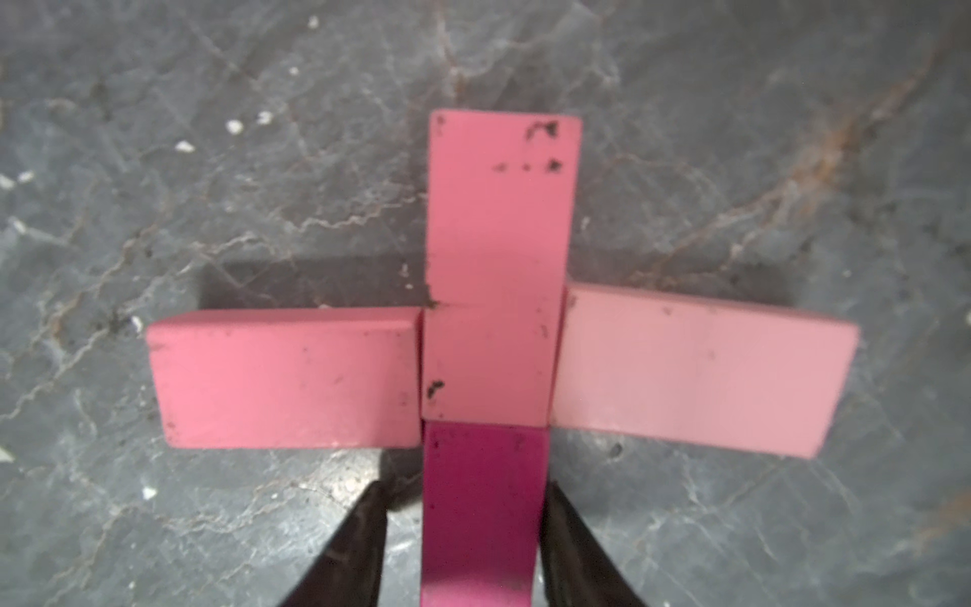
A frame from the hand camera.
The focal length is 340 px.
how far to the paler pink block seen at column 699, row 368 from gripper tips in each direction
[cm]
right: 4.9 centimeters; up: 4.4 centimeters; back: 0.3 centimeters
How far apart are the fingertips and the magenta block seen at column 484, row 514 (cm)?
1.7 centimeters
